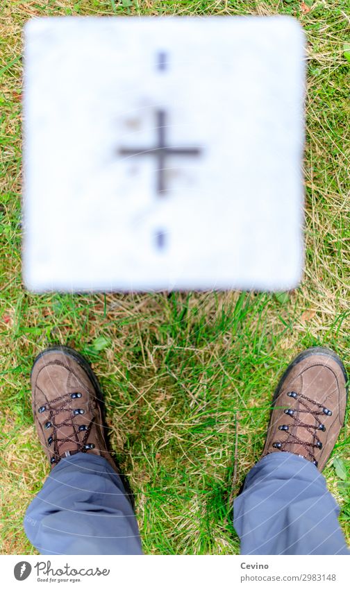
Give the depth of the surface at x=335, y=336 relative to the camera. Reply in plain English. 95.8 centimeters from the camera.
Give the depth of the hiking boot at x=67, y=405 relative to the camera. Reply in plain English. 96.3 centimeters from the camera.
Give the depth of the gray trouser leg at x=82, y=511 relative to the camera. Reply in plain English. 84.0 centimeters from the camera.
Give the depth of the surface at x=136, y=122 relative to the camera. Reply in plain English. 88.4 centimeters from the camera.
Give the depth of the surface at x=118, y=218 relative to the camera. Reply in plain English. 88.9 centimeters from the camera.
Give the depth of the surface at x=11, y=238 relative to the camera. Reply in plain English. 93.9 centimeters from the camera.
I'm wondering how far the gray trouser leg at x=82, y=511 is from the hiking boot at x=67, y=405. Reply in plain English. About 18.4 centimeters apart.
I want to know how far the surface at x=118, y=218 is from the surface at x=335, y=336. Reply in plain English. I'd say 40.1 centimeters.
